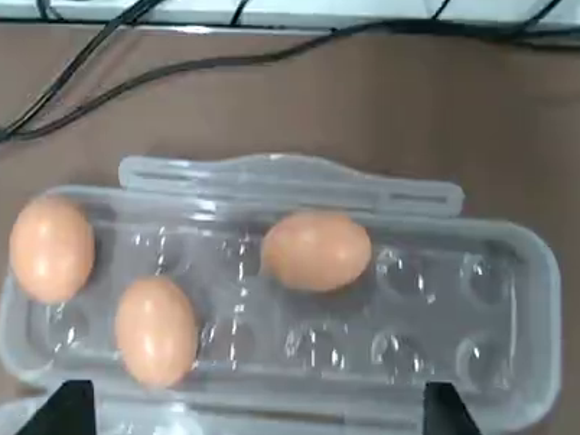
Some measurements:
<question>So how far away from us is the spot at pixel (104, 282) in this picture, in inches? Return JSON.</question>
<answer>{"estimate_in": 12.7}</answer>
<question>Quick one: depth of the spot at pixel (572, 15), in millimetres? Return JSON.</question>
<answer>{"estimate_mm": 358}</answer>
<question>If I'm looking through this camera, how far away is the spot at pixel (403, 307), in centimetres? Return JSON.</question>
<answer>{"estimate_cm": 32.0}</answer>
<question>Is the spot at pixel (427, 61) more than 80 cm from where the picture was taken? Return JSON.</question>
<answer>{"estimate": false}</answer>
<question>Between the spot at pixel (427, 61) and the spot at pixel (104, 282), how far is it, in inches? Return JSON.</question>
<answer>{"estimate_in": 9.3}</answer>
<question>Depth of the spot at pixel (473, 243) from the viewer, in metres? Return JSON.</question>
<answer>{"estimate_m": 0.325}</answer>
